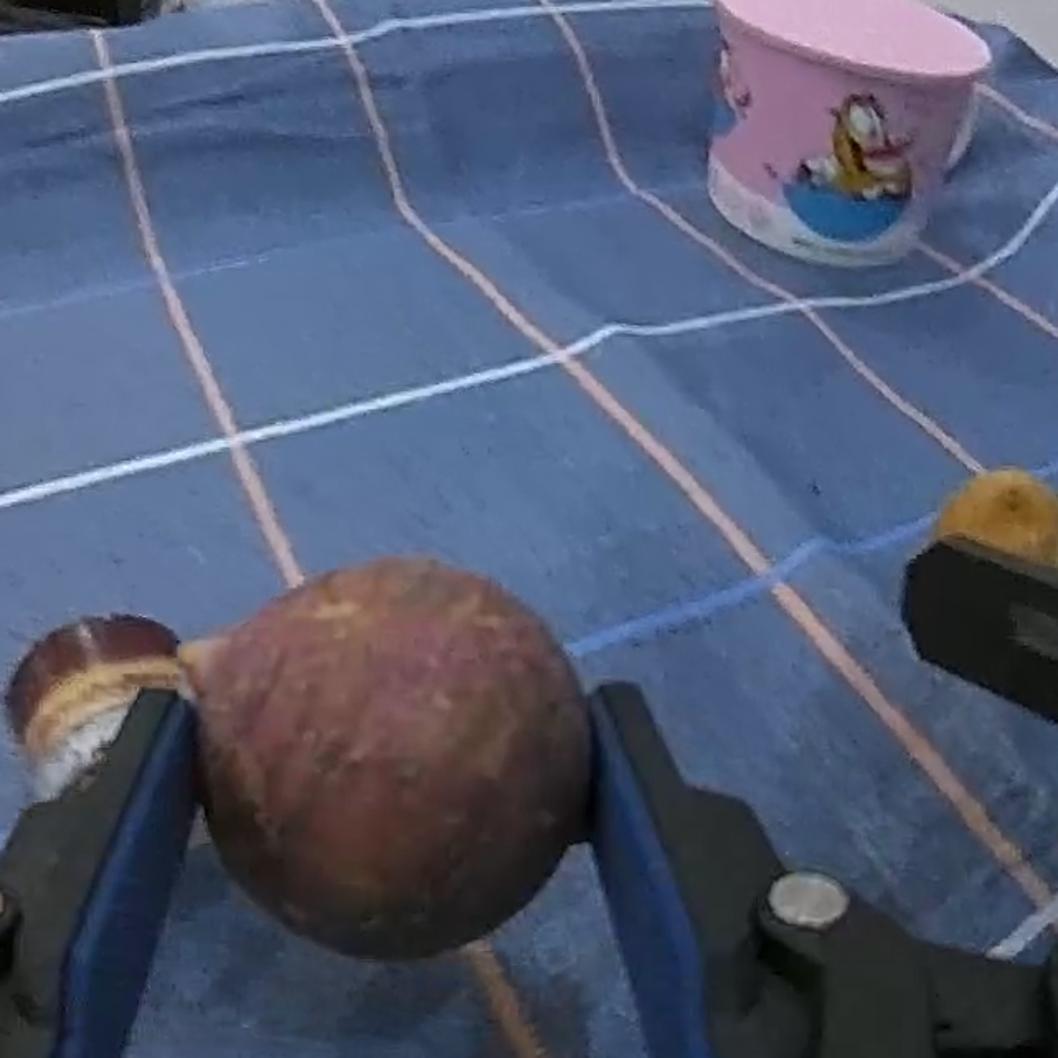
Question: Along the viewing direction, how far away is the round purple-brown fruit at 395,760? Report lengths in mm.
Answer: About 96 mm.

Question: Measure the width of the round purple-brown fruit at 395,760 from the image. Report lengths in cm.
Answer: About 4.3 cm.

